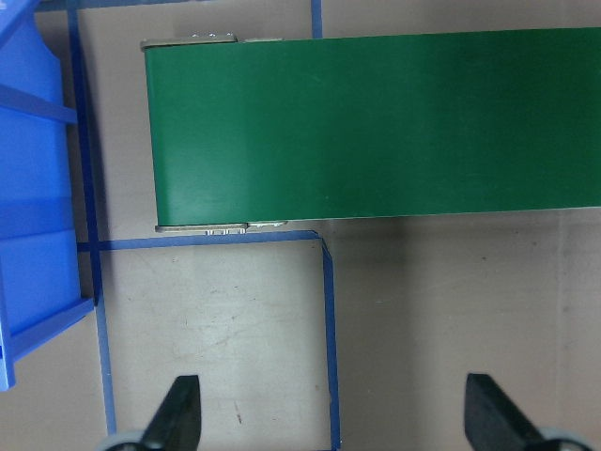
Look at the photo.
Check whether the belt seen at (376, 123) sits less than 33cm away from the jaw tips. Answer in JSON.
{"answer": true}
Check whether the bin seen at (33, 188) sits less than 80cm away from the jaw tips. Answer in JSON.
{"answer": true}
